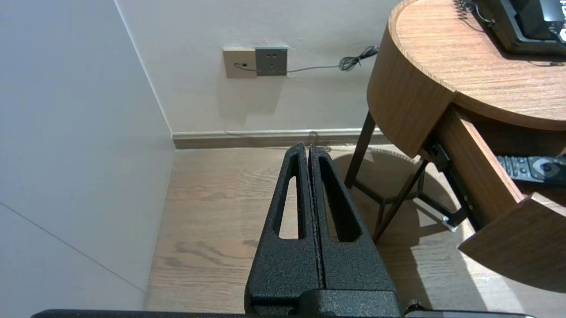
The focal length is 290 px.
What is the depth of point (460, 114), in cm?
41.7
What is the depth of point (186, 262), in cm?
83.5
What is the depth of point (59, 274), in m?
0.480
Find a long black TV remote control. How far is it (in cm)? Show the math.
Location: (535, 169)
Opposite edges: (530, 182), (532, 155)
Apparent span = sqrt((532 - 530)**2 + (182 - 155)**2) = 27 px
Physical span ~ 4.1 cm
Distance from the camera = focal length * physical span / apparent span = 290 * 4.1 / 27 = 44.0 cm
